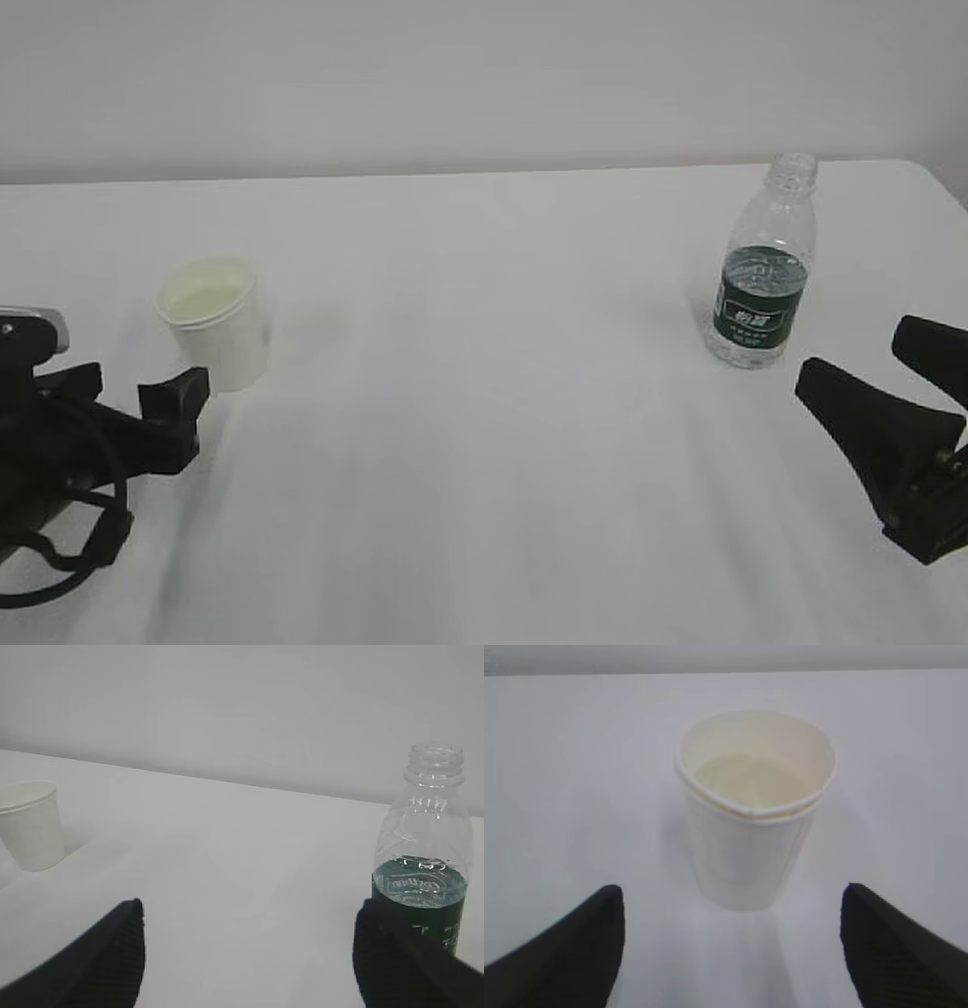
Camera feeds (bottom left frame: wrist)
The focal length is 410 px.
The remaining forward travel before the fingers are even with the bottle at (424,869) is 0.113 m.
The photo places the cup at (25,826) at a depth of 0.422 m.
To be in line with the cup at (25,826), the fingertips should slide 0.222 m left.
Measured against the claw, the bottle at (424,869) lies right.
